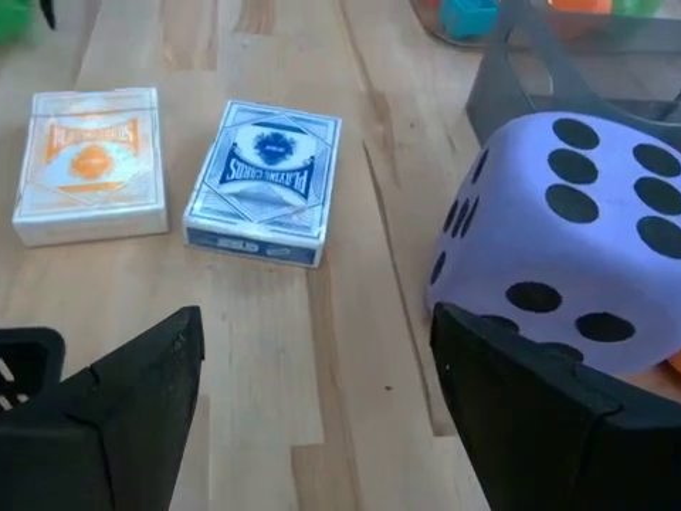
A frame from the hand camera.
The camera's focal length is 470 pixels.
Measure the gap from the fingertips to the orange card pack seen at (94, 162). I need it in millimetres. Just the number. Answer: 170
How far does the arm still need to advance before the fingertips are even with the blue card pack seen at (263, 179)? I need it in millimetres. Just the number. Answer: 133
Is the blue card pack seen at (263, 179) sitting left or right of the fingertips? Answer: left
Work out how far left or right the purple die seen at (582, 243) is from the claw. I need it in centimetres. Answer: right by 8.2
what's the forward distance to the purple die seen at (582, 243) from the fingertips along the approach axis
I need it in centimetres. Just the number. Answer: 4.0
